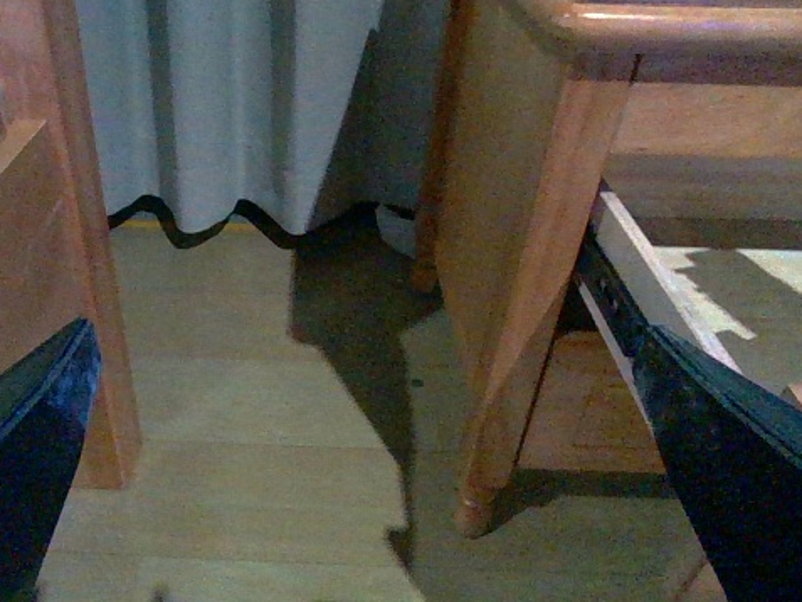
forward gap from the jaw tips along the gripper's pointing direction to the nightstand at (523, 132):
0.329 meters
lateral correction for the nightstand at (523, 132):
right
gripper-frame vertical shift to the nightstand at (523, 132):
down by 0.108 meters
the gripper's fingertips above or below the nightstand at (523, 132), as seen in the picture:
below
